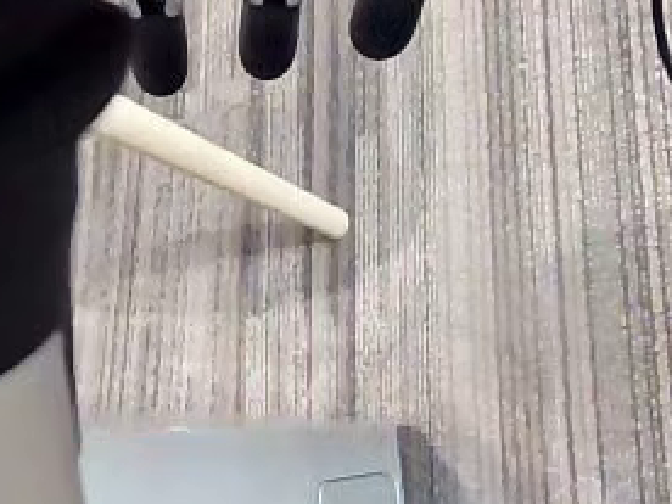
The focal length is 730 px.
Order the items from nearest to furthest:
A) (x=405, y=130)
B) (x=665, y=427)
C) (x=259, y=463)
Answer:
(x=259, y=463)
(x=665, y=427)
(x=405, y=130)

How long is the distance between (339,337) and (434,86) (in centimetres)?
20.1

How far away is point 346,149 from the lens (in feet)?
1.91

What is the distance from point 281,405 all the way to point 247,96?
0.27 metres

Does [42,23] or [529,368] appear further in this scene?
[529,368]

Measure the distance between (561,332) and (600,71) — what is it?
16.9 cm

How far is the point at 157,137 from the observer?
39.8 cm

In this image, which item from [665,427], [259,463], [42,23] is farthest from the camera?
[665,427]

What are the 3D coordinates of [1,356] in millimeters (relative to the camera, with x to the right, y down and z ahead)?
(-28, 9, 59)

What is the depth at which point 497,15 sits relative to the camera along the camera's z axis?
532mm

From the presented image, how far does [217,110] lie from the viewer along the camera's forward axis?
0.66 meters

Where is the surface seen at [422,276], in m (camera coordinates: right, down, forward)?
(0.059, 0.016, 0.536)

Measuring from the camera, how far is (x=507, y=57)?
1.715 feet

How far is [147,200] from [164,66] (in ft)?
1.85

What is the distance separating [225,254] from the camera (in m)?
0.63

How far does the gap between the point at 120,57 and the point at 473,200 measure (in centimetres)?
47.8

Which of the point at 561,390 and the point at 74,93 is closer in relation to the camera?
the point at 74,93

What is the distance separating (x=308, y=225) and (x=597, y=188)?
0.638ft

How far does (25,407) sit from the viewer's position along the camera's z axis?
0.06 m

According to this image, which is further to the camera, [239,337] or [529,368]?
[239,337]

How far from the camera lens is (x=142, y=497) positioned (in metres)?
0.30

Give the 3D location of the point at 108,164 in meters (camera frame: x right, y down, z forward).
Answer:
(-0.237, -0.090, 0.735)

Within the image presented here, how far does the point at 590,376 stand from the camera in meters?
0.47
